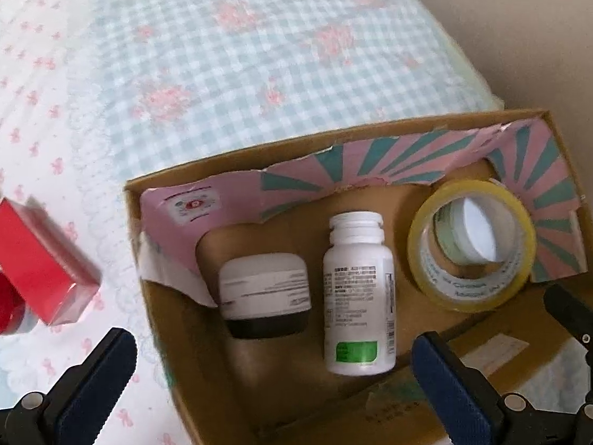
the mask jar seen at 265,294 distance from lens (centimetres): 19
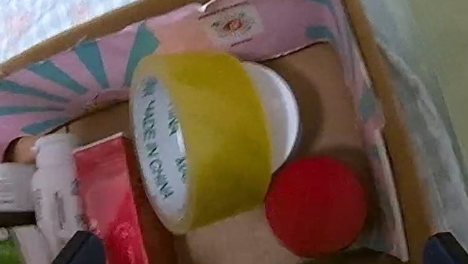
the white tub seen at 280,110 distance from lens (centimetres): 19
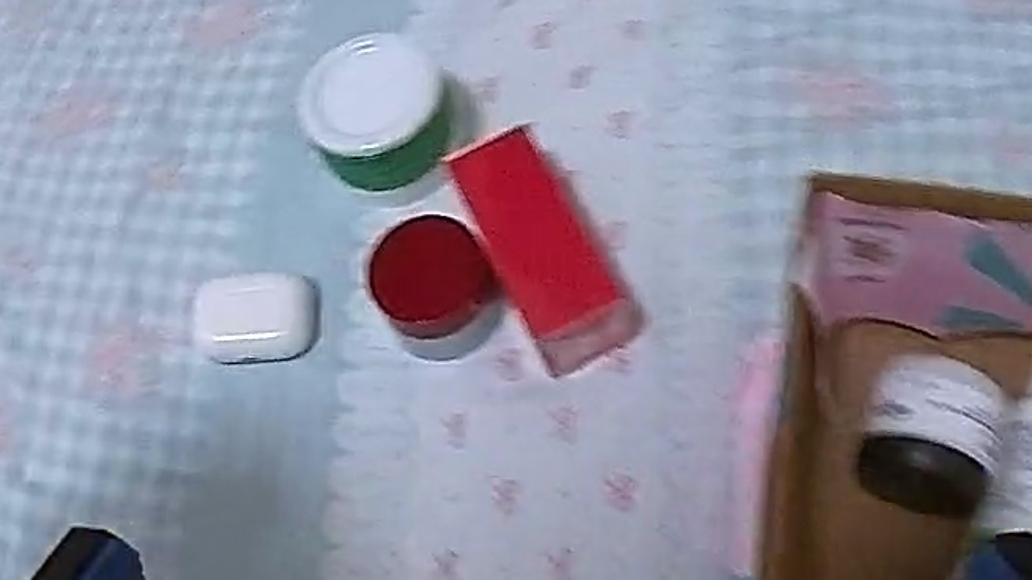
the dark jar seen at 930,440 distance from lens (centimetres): 33
